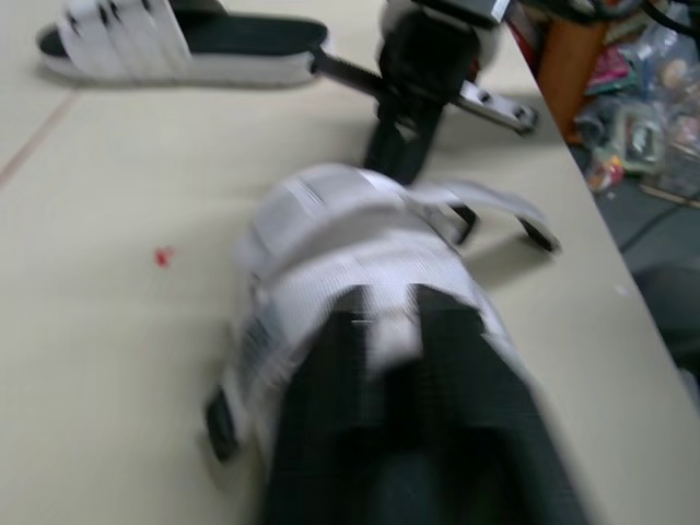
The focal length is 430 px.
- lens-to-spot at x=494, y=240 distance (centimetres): 24.4
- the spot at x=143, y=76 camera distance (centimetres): 34.3
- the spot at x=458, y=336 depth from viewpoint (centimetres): 7.6
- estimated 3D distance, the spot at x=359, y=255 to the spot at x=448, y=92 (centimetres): 13.0
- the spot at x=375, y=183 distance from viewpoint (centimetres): 15.2
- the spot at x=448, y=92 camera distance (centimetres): 21.4
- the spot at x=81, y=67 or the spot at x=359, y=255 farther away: spot at x=81, y=67
